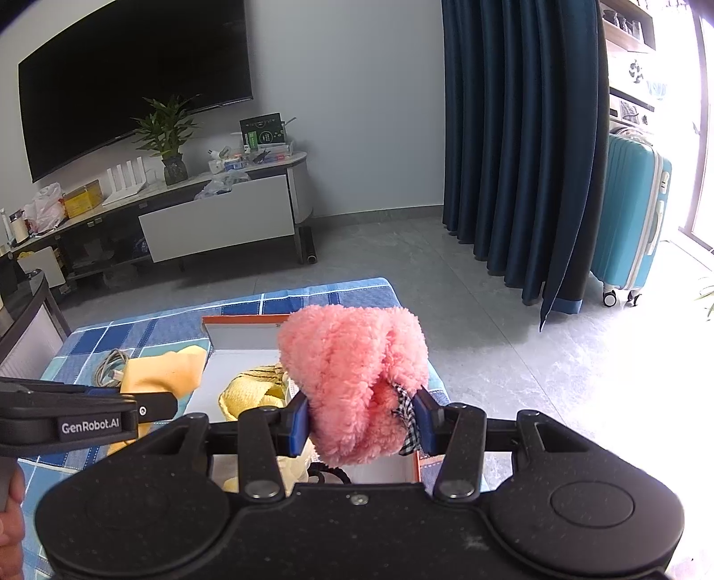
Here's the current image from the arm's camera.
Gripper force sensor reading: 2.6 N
Operator: The spot at pixel x=509, y=103 is it farther from camera than the orange-yellow cloth at x=164, y=367? Answer yes or no.
Robot: Yes.
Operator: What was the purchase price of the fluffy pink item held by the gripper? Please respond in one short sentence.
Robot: The price of the fluffy pink item cannot be determined from the photo.
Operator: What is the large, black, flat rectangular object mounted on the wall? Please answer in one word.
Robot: Television
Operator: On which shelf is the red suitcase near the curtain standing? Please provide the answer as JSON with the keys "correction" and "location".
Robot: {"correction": "The suitcase is light blue, not red, and it is not on a shelf.", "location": "on the floor"}
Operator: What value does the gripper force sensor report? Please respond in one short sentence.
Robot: The gripper force sensor reports 2.6 N.
